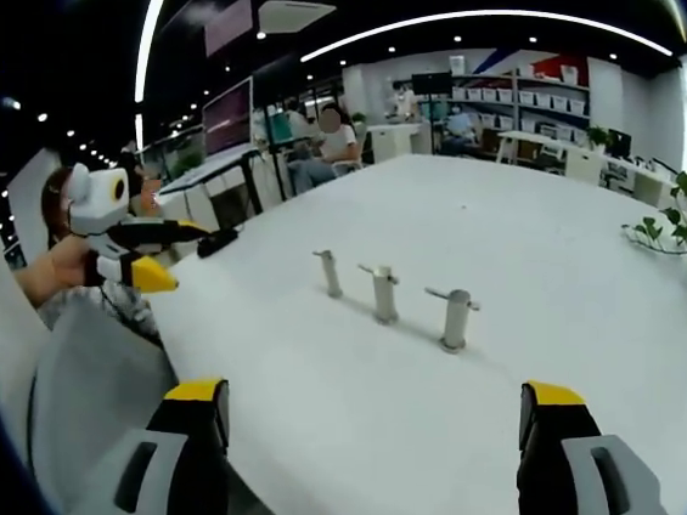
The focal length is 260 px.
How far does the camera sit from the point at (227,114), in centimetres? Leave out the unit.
72.2
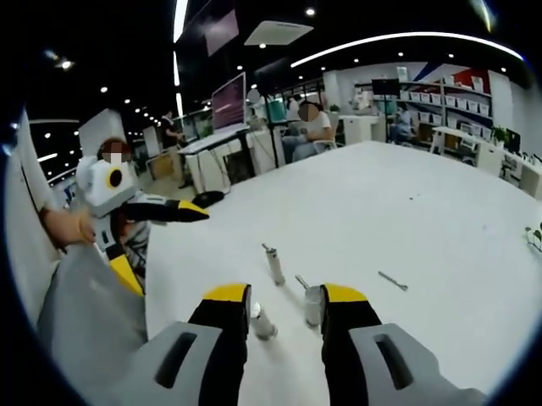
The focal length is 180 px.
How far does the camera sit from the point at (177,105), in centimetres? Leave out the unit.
400.3
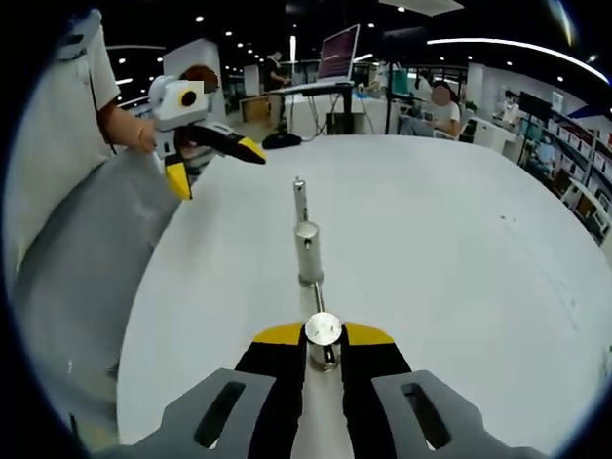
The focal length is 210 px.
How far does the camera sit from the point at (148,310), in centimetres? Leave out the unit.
17.1
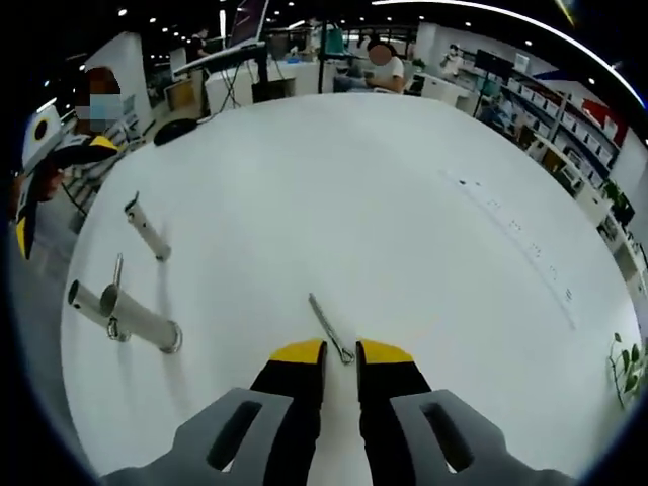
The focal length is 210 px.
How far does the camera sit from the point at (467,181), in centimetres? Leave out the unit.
25.6
